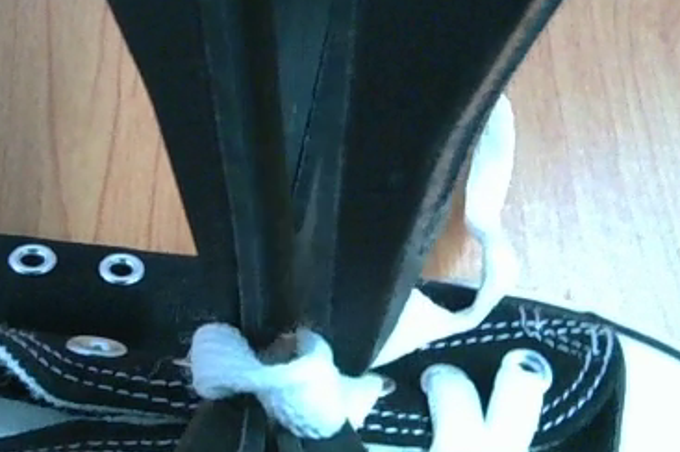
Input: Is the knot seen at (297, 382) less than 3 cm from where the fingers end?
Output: yep
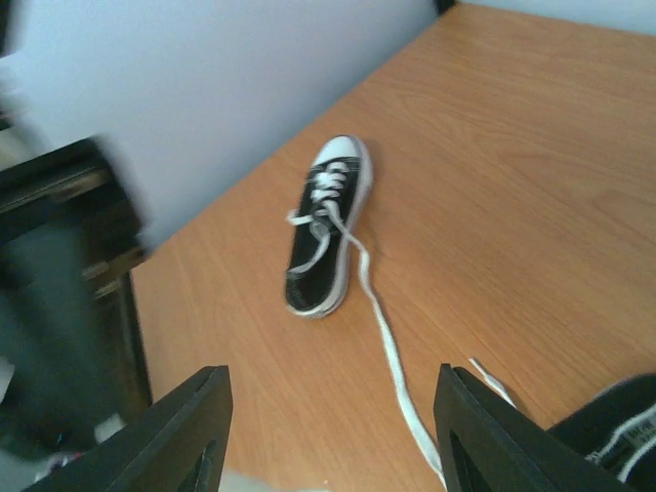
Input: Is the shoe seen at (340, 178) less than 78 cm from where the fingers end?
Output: yep
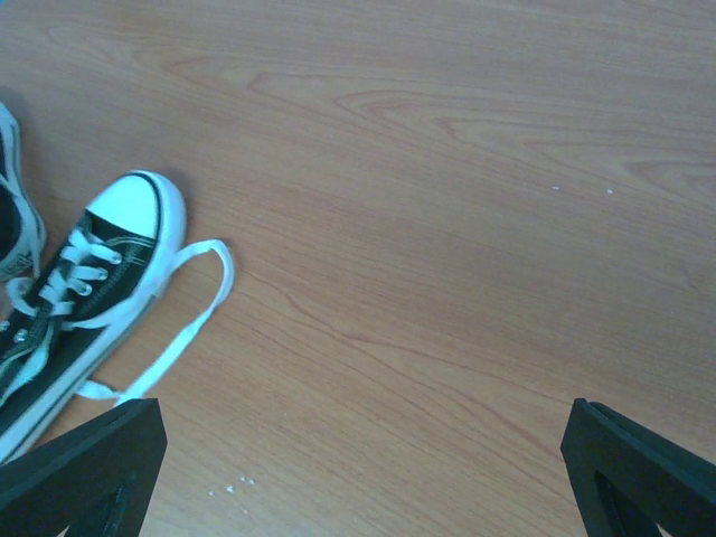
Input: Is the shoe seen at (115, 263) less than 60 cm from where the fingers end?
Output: yep
